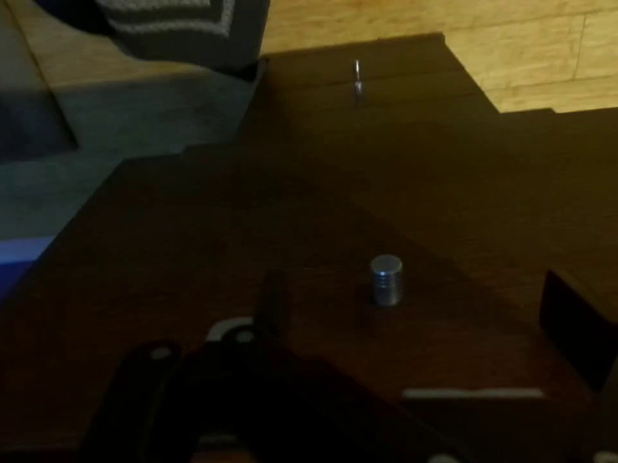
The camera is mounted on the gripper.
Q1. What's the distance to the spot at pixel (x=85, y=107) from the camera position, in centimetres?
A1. 117.8 cm

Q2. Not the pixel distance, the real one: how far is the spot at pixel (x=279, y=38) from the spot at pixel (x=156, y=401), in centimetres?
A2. 104.7 cm

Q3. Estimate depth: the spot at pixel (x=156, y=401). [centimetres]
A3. 9.3 cm

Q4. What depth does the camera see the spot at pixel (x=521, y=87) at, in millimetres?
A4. 1078 mm

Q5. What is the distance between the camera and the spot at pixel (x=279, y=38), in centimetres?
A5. 103.5 cm

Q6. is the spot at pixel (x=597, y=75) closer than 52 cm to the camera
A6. no

